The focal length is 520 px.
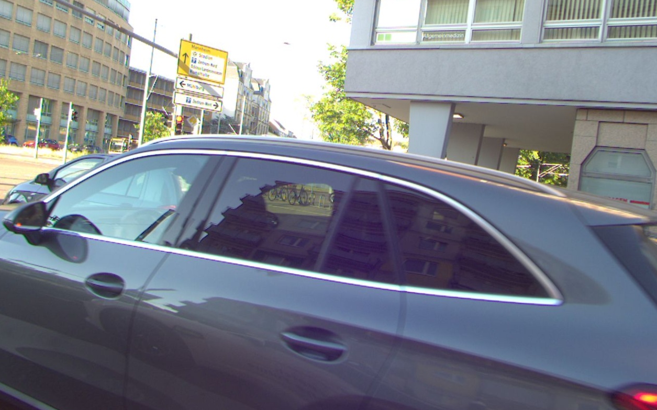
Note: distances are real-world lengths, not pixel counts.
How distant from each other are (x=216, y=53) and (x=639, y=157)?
15186mm

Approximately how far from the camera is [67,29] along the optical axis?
71079 mm

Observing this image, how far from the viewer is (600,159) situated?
1337 cm

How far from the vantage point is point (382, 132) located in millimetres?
29262

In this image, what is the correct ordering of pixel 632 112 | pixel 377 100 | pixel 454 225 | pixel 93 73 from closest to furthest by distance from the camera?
pixel 454 225 < pixel 632 112 < pixel 377 100 < pixel 93 73

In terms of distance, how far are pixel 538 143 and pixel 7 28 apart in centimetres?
6679

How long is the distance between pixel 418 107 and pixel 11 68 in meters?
66.7

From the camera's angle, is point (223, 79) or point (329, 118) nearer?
point (223, 79)

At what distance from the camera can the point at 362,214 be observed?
182 cm

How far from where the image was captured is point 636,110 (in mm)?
12927

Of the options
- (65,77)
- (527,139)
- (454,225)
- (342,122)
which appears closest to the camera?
(454,225)

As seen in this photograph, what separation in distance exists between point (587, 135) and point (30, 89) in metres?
72.0

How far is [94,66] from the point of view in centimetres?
7818

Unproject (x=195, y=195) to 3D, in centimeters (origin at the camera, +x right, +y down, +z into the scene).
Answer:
(-54, -4, 209)

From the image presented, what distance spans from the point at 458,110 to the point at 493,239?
15315 mm

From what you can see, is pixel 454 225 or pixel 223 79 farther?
pixel 223 79

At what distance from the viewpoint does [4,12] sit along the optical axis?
6280cm

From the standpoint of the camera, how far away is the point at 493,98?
14.2 metres

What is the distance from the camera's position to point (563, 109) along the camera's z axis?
13.8 meters

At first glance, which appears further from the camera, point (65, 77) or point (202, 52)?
point (65, 77)

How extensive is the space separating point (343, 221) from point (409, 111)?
628 inches

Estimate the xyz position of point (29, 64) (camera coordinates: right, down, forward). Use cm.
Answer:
(-3936, -1777, 6641)

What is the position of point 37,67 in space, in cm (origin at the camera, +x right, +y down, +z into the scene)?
(-3890, -1762, 6754)
